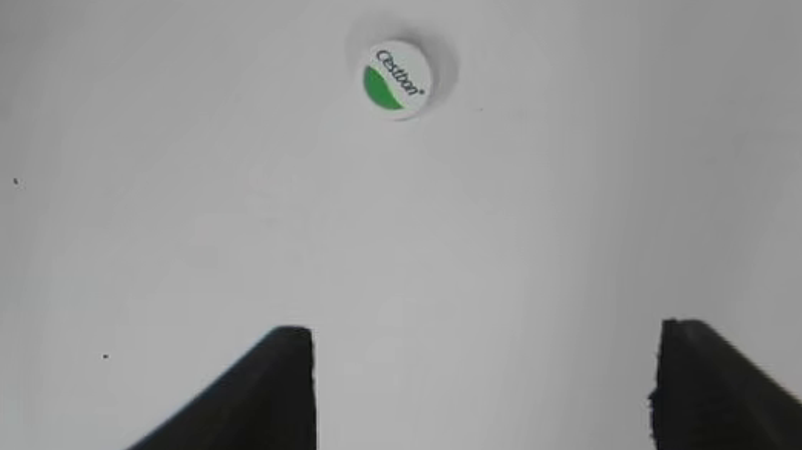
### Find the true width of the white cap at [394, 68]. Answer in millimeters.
28mm wide.

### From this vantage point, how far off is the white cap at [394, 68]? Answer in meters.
That's 0.283m.

